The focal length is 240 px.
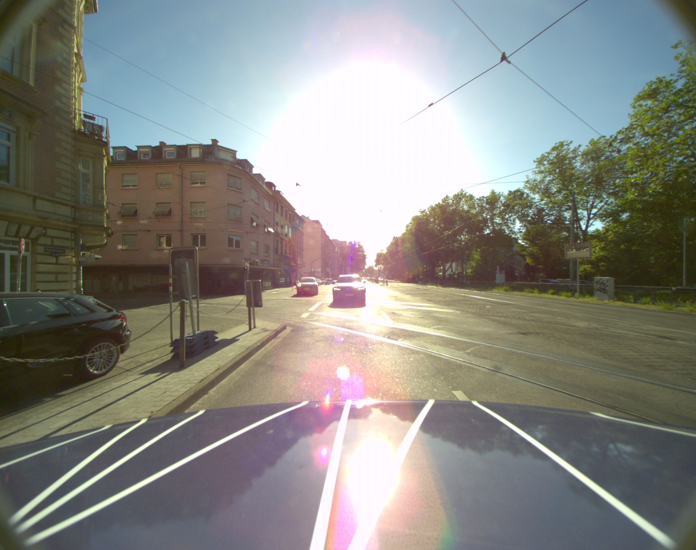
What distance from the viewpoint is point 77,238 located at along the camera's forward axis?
10.1m

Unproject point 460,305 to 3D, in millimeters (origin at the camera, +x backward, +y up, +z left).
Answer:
(-13460, -1529, -6126)

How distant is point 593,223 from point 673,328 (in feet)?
94.4

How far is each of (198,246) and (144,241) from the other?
570 cm

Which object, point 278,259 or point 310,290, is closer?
point 310,290

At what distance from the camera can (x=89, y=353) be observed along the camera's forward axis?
3.82 metres

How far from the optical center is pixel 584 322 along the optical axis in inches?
339

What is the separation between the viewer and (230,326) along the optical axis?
27.6 feet

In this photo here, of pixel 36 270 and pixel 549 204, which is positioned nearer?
pixel 36 270

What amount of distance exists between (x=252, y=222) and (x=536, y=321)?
27964mm

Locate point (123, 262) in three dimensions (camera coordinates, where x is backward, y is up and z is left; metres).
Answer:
(-24.69, 1.54, 22.78)

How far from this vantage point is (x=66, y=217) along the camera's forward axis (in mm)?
10026

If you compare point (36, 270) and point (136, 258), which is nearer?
point (36, 270)

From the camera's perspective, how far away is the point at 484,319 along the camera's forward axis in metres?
9.36

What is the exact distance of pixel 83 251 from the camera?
10173 mm

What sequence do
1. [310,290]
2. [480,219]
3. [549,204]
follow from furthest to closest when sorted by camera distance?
[480,219], [549,204], [310,290]

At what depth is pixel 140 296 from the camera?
23.6 meters

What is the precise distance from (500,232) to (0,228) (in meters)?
51.5

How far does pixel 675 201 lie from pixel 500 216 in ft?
89.3

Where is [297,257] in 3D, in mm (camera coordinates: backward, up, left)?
(-48107, 3914, 10175)

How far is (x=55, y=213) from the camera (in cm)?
969

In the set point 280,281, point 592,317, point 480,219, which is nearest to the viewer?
point 592,317

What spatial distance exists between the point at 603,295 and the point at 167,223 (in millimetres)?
34681
